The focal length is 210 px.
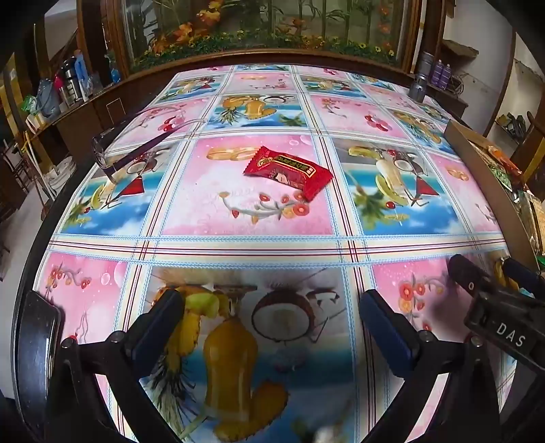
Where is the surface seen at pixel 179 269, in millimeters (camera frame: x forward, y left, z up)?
(124, 59, -26)

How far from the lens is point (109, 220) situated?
0.483ft

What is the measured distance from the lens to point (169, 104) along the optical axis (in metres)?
0.29

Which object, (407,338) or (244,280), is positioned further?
(244,280)

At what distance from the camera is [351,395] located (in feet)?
0.26

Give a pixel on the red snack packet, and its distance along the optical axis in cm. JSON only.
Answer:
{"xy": [288, 172], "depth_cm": 17.5}

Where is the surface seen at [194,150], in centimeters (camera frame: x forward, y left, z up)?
(19.9, 8.1, 8.3)

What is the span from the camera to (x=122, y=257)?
0.13 meters

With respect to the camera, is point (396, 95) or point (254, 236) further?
point (396, 95)

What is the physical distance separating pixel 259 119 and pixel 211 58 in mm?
1041

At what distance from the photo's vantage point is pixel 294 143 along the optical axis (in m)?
0.20

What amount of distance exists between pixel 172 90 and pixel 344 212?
443 millimetres

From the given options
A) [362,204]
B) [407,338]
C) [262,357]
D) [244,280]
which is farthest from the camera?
[362,204]

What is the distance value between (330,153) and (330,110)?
0.12 metres

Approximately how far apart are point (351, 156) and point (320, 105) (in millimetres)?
138

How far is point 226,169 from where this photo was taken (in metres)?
0.18

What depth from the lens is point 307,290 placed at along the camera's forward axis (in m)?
0.12

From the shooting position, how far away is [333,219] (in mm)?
147
